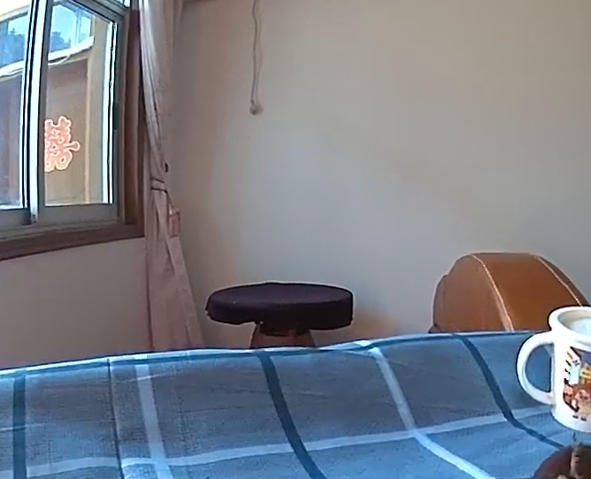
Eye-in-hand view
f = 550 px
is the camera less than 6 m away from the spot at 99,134 Yes
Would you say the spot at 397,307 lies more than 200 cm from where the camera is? Yes
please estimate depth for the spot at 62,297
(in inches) 70.7 in
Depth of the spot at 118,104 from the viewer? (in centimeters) 228.0 cm
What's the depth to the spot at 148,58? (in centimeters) 227.9 cm
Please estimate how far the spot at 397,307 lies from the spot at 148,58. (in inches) 64.5 in
